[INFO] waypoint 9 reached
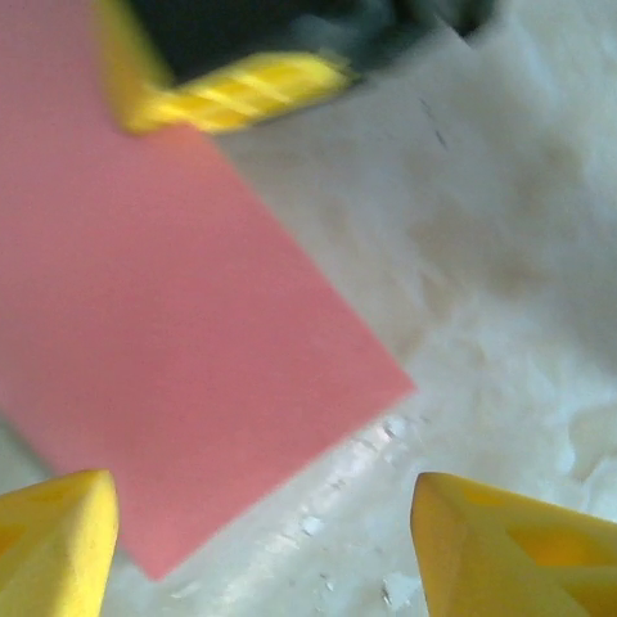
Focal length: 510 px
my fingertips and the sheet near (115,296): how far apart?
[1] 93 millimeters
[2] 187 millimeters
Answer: 1
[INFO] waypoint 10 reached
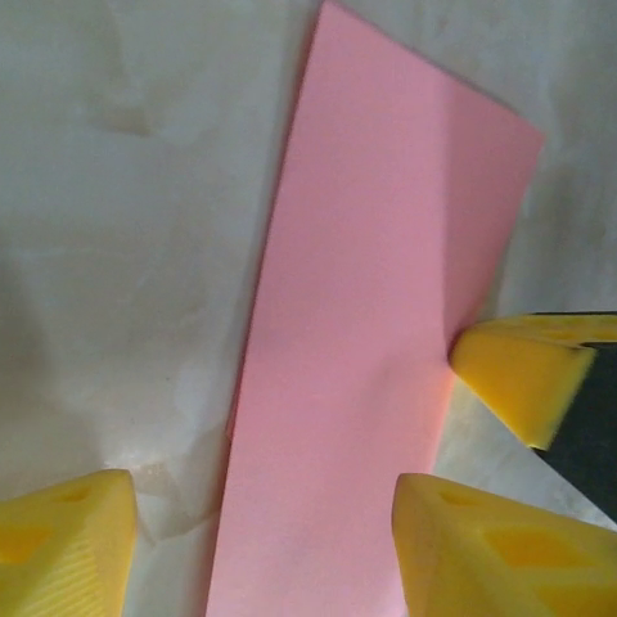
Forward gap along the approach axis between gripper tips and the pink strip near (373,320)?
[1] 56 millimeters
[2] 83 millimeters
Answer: 1
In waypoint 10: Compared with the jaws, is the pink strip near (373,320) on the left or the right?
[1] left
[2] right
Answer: 2
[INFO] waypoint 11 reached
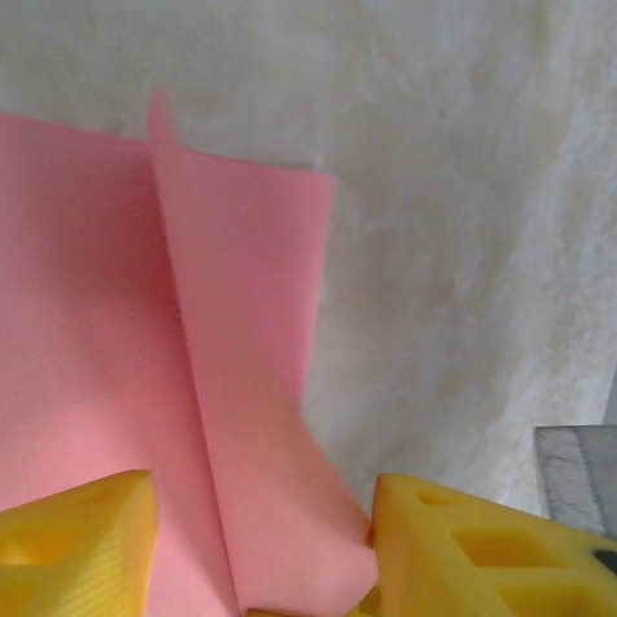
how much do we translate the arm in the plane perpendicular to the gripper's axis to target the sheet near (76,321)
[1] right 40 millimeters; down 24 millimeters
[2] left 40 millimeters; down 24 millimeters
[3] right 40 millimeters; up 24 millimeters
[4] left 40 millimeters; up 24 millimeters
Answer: 4
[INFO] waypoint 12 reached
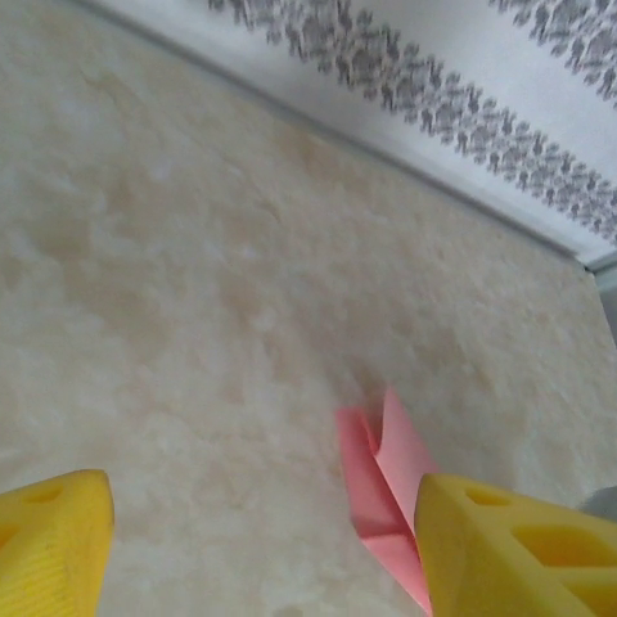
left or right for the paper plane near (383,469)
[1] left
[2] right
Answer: 2
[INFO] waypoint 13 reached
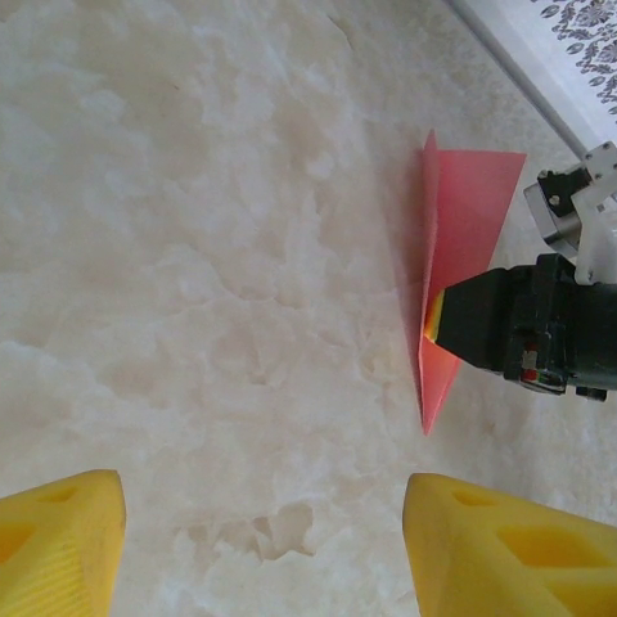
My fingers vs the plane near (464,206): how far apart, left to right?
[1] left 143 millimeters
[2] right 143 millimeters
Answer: 2
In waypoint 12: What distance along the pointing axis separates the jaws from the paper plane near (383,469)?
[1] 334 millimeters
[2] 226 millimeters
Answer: 2
